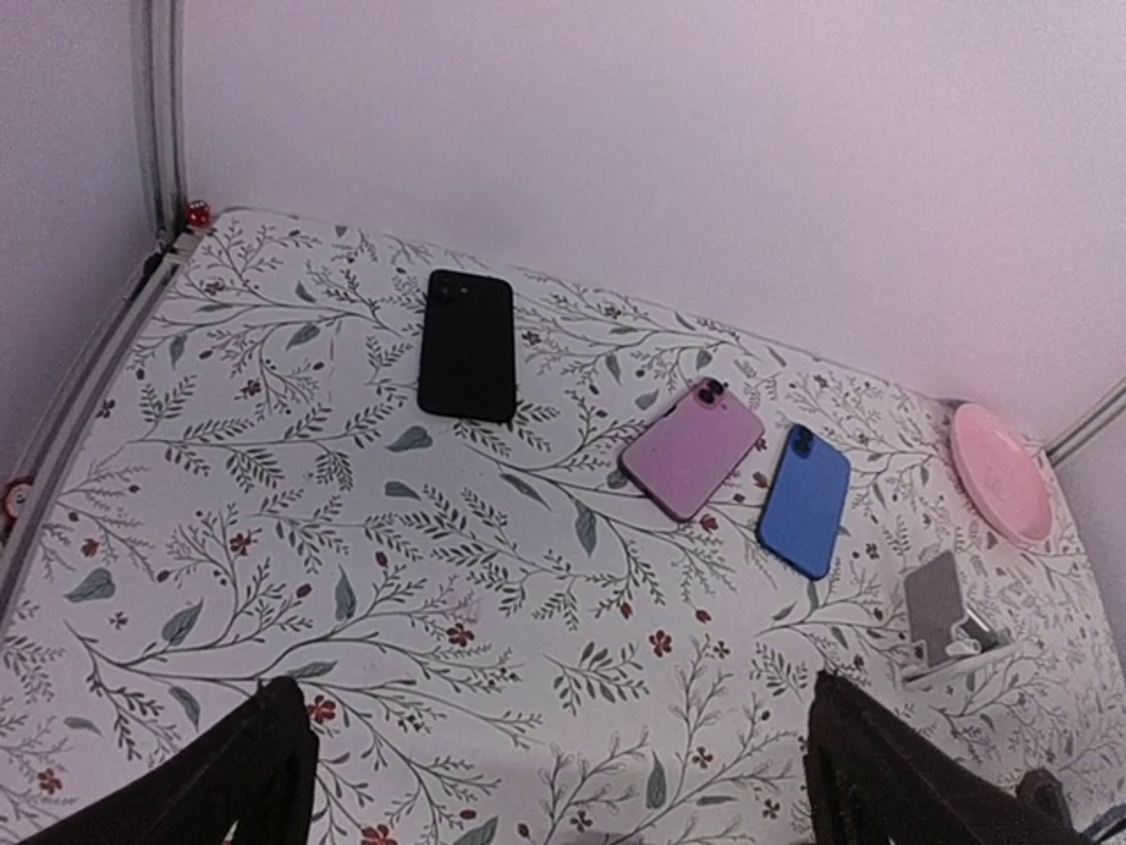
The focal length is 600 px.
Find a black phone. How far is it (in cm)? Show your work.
Position in the image: (468, 344)
Edges: (421, 342), (513, 350)
Span in the image = sqrt((513 - 421)^2 + (350 - 342)^2) = 92 px
True span: about 7.2 cm
Depth = focal length * true span / span in the image = 600 * 7.2 / 92 = 47.0 cm
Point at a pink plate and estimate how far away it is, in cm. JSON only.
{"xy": [1000, 472], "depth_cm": 60.8}
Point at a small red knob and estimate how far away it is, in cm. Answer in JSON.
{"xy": [201, 215], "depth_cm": 46.5}
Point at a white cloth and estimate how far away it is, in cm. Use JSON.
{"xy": [354, 513], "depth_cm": 34.8}
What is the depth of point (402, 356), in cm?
43.0
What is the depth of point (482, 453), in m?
0.40
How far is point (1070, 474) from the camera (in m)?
0.70
